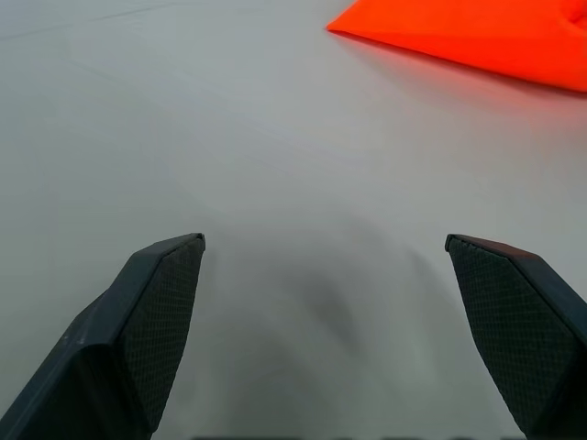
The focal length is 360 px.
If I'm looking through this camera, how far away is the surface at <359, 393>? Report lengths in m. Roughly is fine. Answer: roughly 0.10 meters
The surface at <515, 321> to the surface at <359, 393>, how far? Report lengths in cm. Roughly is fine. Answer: roughly 5 centimeters
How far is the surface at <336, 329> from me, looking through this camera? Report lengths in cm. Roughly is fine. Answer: roughly 11 centimeters
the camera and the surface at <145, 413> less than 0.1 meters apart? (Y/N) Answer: Y
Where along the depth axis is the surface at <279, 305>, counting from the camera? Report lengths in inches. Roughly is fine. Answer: roughly 4 inches
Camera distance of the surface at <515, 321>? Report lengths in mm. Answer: roughly 70 millimeters
